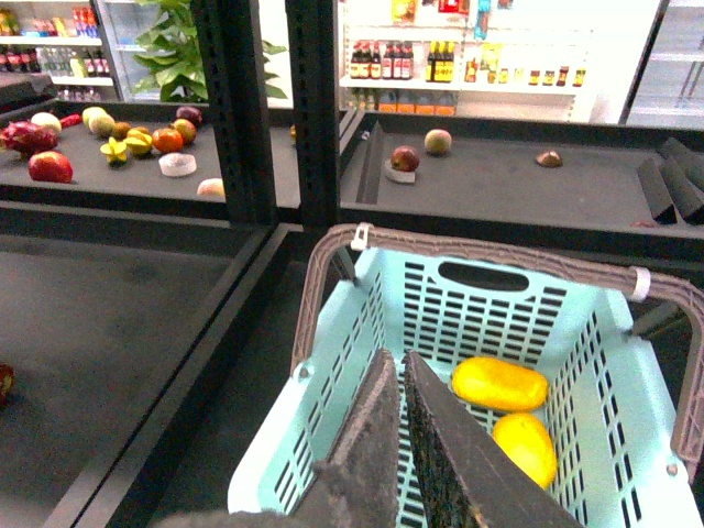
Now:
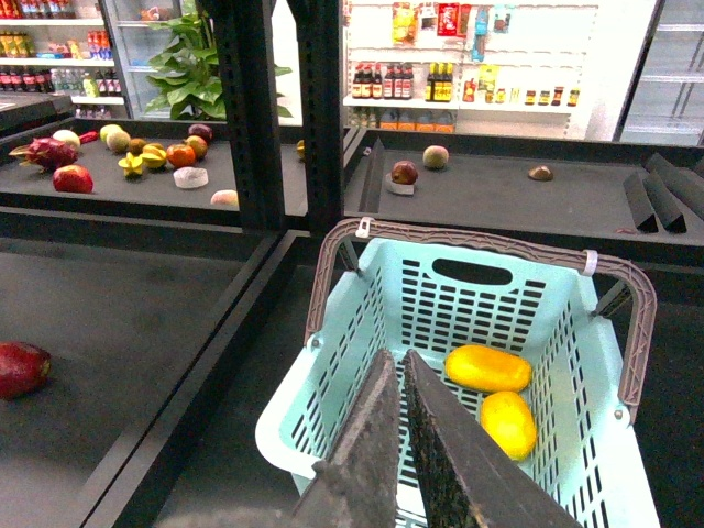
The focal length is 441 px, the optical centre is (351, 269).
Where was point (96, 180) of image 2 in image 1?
[76, 168]
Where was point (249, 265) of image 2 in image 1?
[235, 264]
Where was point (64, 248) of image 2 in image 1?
[38, 243]
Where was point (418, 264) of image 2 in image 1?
[422, 267]
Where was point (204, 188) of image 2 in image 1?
[191, 176]
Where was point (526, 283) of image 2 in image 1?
[544, 290]
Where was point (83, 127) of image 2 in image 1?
[62, 109]
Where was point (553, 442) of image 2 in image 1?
[579, 480]
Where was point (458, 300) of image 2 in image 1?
[466, 308]
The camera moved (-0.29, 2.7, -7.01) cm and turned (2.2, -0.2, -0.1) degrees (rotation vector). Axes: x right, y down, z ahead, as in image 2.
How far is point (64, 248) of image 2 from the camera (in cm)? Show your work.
In image 1: (38, 243)
Lens distortion: small
Corrected for the turn = (38, 243) rotated by (-2.2, 0.2, 0.1) degrees = (41, 259)
Parallax in x = 41 - 64 = -23 px
Pixels from centre = 41 - 351 = -310 px
Depth = (focal length * move right - pixels from centre * move ahead) / parallax = (441 * (-0.29) - (-310) * (-7.01)) / (-23) = (-127.89 - 2173.1) / (-23) = -2300.99 / (-23) = 100.0 cm
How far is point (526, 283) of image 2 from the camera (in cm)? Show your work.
In image 1: (544, 290)
Lens distortion: small
Corrected for the turn = (544, 290) rotated by (-2.2, 0.2, 0.1) degrees = (546, 307)
Parallax in y = 307 - 283 = 24 px
Pixels from centre = 307 - 269 = 38 px
Depth = (focal length * move down - pixels from centre * move ahead) / parallax = (441 * 2.7 - 38 * (-7.01)) / 24 = (1190.7 - (-266.38)) / 24 = 1457.08 / 24 = 60.7 cm
